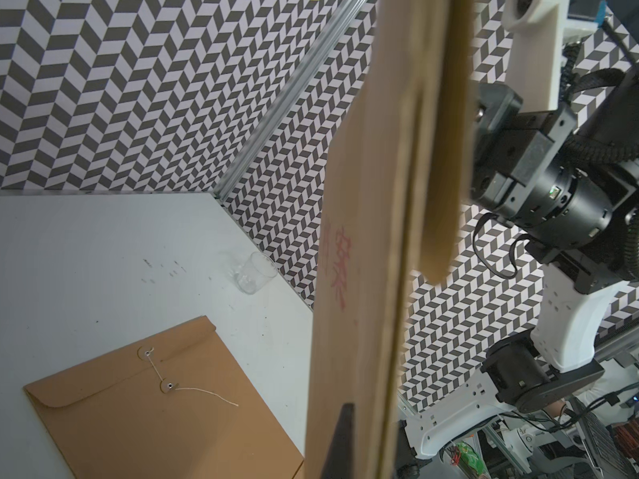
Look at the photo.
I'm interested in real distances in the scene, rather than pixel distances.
Estimate the distance that separates the point at 171,239 and the point at 170,264. No need to be exact.
6 cm
For this image, is the point at 170,264 less than 30 cm away from the camera?
nope
what is distance between the point at 100,87 and the point at 250,377
No need to be exact.
49 cm
I want the one farther from the camera, the point at 250,377 or the point at 171,239.
the point at 171,239
